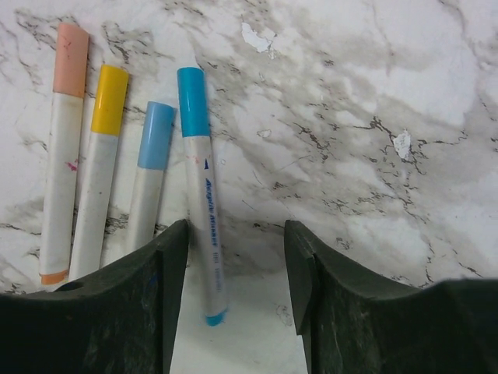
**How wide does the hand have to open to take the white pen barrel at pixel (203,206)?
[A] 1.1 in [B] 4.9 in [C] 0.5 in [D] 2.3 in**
C

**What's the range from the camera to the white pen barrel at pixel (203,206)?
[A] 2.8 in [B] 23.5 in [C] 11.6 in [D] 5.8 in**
D

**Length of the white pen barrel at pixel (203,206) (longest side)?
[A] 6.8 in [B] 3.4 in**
B

